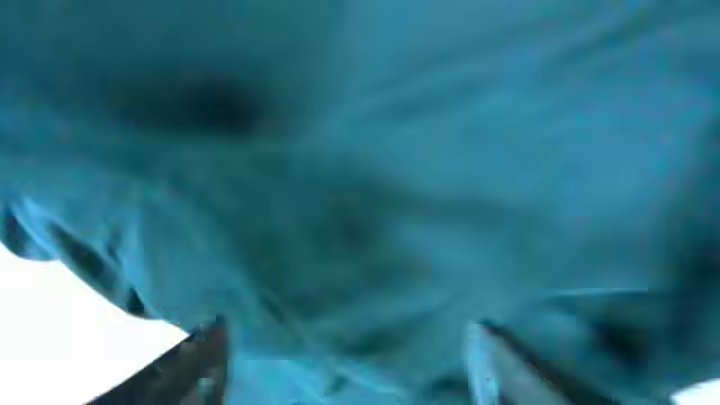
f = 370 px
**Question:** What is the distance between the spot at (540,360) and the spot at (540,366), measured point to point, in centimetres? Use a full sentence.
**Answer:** The Euclidean distance from the spot at (540,360) to the spot at (540,366) measures 0.3 cm.

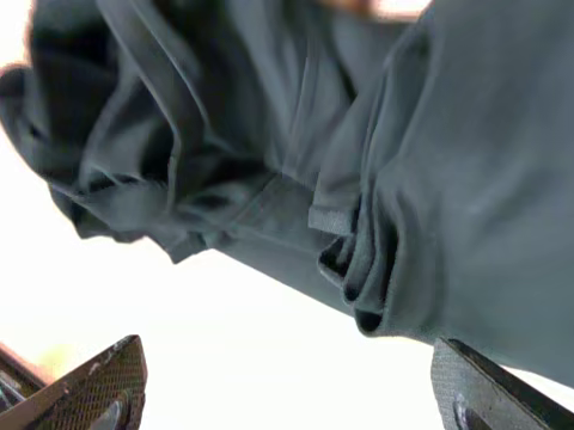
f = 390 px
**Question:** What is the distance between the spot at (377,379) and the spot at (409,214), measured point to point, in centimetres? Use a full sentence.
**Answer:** The Euclidean distance from the spot at (377,379) to the spot at (409,214) measures 12.1 cm.

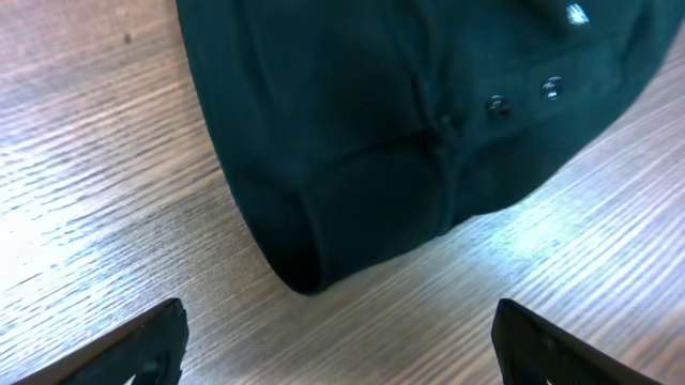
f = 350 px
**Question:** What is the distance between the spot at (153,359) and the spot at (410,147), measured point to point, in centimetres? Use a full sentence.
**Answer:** The Euclidean distance from the spot at (153,359) to the spot at (410,147) measures 13.1 cm.

